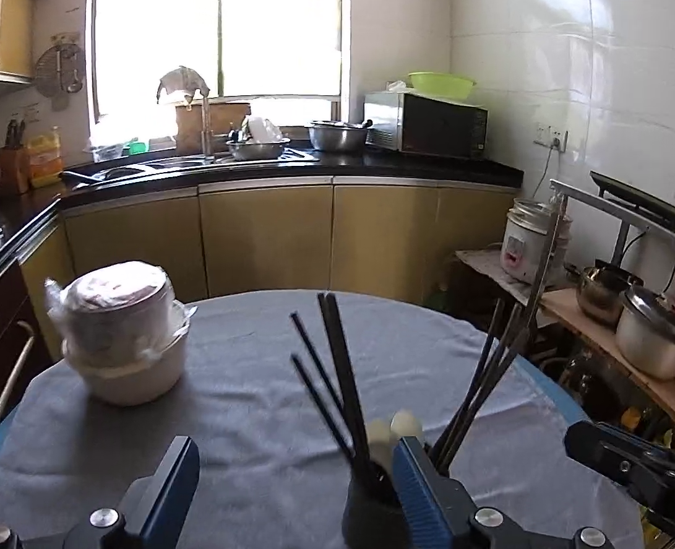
### Estimate how far from the lens the surface at column 114, row 132 is. I need it in m.
1.40

### If you stretched a string from the surface at column 508, row 87 straight to the surface at column 344, row 536, how long would it be (m)?
1.78

### Which is further off, the surface at column 141, row 64 or the surface at column 344, row 536?
surface at column 141, row 64

